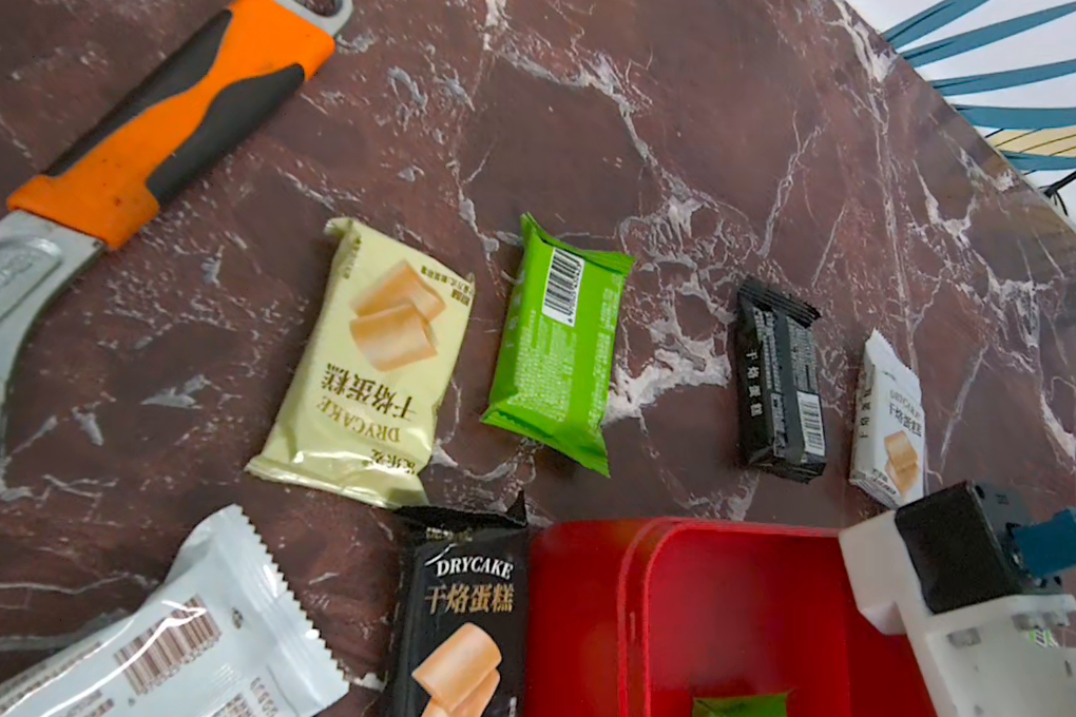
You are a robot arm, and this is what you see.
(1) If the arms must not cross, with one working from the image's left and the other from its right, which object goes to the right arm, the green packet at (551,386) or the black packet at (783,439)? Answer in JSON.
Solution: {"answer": "the black packet"}
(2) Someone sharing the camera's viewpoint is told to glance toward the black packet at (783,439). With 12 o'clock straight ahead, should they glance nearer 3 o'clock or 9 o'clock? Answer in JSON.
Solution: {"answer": "3 o'clock"}
